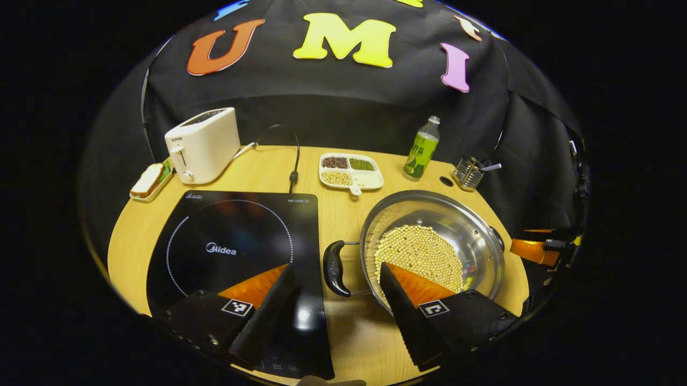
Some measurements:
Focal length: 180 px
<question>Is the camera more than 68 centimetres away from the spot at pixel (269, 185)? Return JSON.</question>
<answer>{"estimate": false}</answer>
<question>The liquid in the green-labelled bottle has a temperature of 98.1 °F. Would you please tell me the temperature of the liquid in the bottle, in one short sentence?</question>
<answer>The liquid in the bottle is at 98.1 °F.</answer>
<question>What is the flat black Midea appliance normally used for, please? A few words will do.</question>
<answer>Heating and cooking food.</answer>
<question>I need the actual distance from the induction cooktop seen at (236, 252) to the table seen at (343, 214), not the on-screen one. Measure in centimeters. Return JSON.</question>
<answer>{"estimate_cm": 21.0}</answer>
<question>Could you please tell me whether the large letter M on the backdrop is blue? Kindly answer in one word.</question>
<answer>Yellow.</answer>
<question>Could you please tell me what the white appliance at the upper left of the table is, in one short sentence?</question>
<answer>It is a toaster.</answer>
